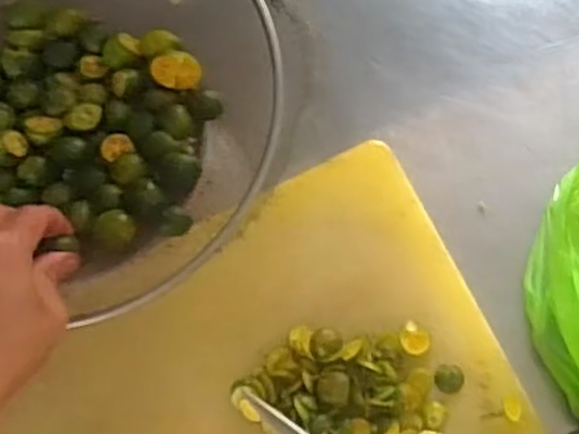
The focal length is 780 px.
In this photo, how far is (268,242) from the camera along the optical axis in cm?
59.7

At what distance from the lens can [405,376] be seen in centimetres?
54.5

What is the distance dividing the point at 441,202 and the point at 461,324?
0.332ft

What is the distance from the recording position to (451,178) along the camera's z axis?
61.2cm

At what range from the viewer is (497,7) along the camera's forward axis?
651mm

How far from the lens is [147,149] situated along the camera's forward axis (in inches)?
23.10

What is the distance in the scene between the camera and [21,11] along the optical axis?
0.628m

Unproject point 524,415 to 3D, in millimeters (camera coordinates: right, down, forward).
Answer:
(158, 135, 516)

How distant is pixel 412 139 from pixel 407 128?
0.010m

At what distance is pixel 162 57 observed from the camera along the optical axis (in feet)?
1.926

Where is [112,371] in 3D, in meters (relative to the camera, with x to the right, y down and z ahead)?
(-0.116, 0.106, 0.594)

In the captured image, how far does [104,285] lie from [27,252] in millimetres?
80

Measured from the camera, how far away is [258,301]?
1.939 ft

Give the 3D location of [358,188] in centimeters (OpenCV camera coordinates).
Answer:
(5.4, -2.1, 59.5)

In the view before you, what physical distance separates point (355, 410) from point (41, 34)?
357 mm

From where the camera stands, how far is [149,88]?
60.4cm

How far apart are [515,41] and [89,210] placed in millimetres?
356

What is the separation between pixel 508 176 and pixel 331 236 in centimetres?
14.8
